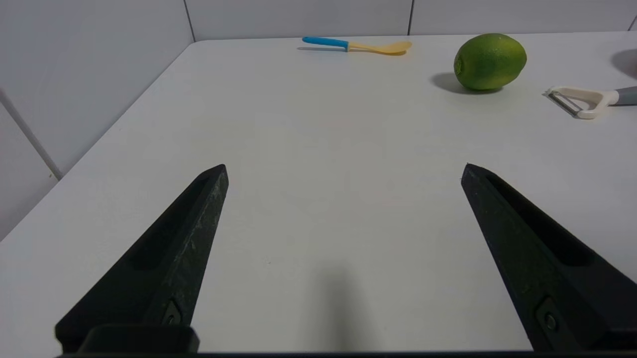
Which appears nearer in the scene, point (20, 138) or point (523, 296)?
point (523, 296)

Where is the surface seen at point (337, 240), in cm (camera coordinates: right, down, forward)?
(1.6, 4.7, 23.7)

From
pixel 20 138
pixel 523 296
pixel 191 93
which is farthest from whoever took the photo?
pixel 191 93

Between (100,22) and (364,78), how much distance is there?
31.6 centimetres

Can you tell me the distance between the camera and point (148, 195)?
0.277 m

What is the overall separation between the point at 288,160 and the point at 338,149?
0.051 meters

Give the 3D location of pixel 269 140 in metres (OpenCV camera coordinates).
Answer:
(-0.048, -0.038, 0.335)

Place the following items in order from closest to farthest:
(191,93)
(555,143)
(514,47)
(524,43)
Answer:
(555,143)
(514,47)
(191,93)
(524,43)

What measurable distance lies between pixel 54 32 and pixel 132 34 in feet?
0.395

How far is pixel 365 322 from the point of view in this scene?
7.51 inches

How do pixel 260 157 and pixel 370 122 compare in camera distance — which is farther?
pixel 370 122

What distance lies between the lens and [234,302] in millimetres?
201

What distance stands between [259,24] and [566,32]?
22.10 inches

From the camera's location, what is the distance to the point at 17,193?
257 mm

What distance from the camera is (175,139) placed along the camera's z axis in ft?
1.114

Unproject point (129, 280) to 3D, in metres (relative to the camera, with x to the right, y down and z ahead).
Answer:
(-0.041, 0.023, 0.070)

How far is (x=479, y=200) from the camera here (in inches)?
4.28

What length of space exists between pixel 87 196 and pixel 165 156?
0.243ft

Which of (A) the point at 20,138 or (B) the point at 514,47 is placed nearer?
(A) the point at 20,138

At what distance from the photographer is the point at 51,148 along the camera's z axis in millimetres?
287

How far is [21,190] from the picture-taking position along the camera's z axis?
26.0 centimetres

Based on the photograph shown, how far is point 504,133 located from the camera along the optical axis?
333 millimetres

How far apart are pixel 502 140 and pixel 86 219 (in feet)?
1.270
